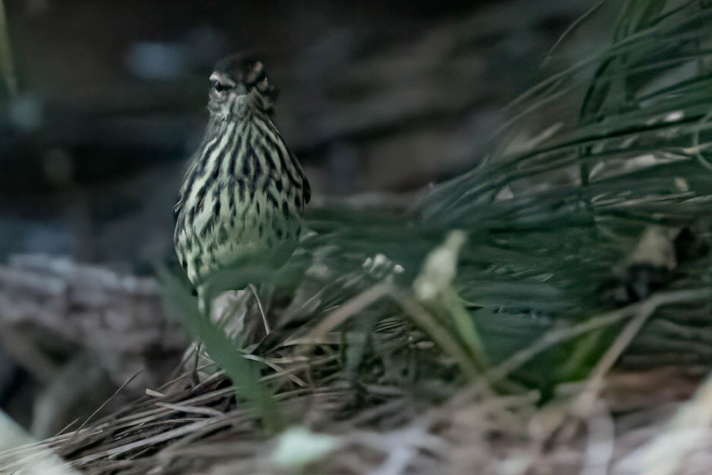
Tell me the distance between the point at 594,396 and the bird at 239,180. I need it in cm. I'd say 14.9 centimeters.
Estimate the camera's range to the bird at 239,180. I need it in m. About 0.316 meters from the camera.
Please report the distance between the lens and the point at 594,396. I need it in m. 0.211 meters.
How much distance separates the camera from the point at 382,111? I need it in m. Estimated at 0.356 meters.
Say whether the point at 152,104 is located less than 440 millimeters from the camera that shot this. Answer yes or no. yes
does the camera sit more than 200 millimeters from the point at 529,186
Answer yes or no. yes
